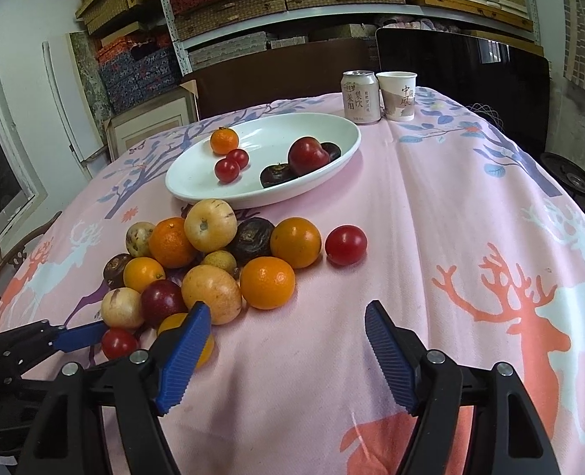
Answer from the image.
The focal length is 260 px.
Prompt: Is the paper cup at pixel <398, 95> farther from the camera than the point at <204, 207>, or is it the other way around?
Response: The paper cup at pixel <398, 95>

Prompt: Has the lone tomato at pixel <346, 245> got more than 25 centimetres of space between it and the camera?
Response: No

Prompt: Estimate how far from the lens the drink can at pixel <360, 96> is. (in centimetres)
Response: About 37.3 centimetres

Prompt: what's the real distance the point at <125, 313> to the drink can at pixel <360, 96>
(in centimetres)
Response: About 43.1 centimetres

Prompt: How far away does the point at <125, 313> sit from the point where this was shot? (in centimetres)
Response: About 16.4 centimetres

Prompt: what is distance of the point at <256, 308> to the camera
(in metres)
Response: About 0.181 metres

